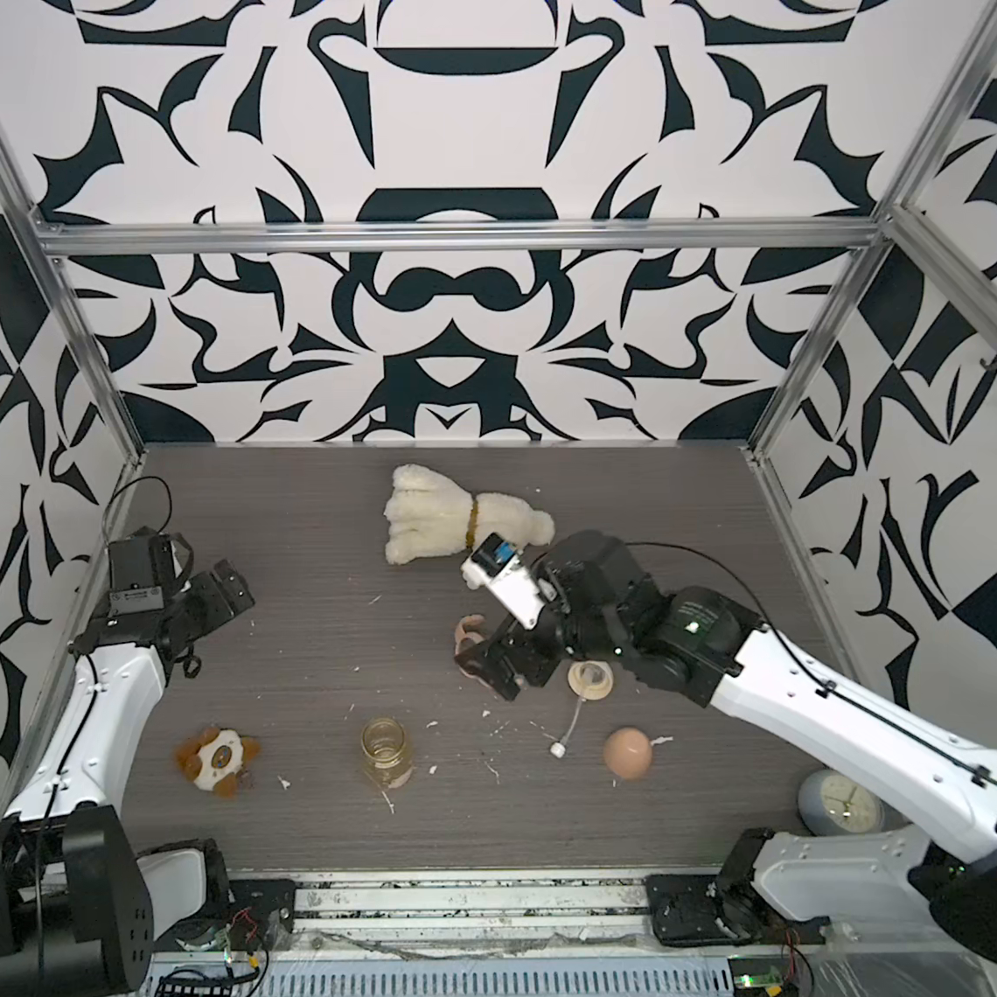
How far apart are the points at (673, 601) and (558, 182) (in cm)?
63.2
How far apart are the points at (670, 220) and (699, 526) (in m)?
0.485
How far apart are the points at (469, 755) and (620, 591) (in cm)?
43.4
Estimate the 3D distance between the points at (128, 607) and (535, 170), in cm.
74.7
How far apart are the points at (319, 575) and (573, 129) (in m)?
0.723
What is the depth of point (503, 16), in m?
0.755
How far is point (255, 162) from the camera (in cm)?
87.5
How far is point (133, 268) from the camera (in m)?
0.998
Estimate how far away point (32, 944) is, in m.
0.413
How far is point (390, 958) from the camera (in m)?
0.729
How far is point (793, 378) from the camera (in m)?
1.138
